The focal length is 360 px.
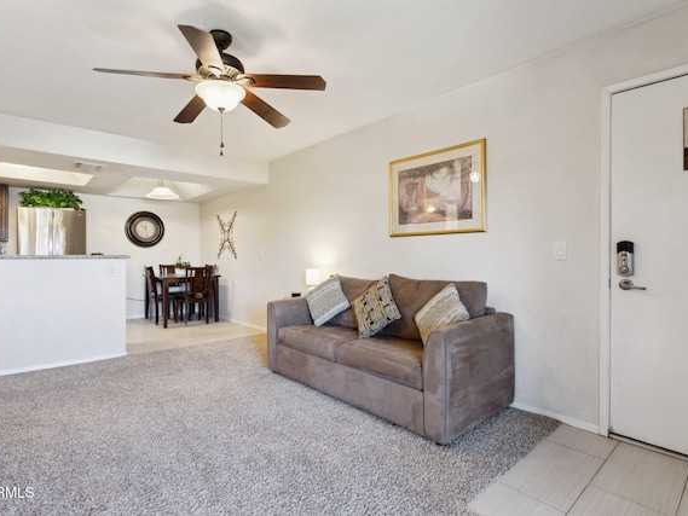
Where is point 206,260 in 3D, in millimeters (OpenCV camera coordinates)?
(-2735, 50, 7113)

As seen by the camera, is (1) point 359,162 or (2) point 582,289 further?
(1) point 359,162

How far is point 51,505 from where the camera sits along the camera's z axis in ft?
4.99

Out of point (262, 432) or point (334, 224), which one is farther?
point (334, 224)

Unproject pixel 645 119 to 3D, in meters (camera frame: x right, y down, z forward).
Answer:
(1.73, -0.80, 2.15)

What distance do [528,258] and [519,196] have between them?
1.47 feet

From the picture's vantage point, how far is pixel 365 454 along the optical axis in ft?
6.52

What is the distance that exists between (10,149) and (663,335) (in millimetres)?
5425

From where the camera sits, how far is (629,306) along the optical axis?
7.23 feet

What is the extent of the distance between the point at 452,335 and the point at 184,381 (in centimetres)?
233

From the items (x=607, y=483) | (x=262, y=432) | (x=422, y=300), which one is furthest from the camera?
(x=422, y=300)

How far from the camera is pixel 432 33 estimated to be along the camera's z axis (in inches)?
87.0

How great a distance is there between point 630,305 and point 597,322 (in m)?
0.20

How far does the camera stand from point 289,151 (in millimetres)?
4677

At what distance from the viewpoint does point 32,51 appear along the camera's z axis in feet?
7.64

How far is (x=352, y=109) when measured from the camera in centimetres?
335

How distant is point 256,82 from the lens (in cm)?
216

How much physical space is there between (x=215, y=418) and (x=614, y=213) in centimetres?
283

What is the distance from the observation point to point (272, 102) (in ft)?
10.3

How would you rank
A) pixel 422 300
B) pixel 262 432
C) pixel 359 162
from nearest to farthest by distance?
1. pixel 262 432
2. pixel 422 300
3. pixel 359 162

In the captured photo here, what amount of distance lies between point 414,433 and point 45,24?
3.26 meters

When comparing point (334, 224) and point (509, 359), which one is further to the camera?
point (334, 224)

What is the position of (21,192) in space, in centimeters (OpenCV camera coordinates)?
(-500, -101, 548)
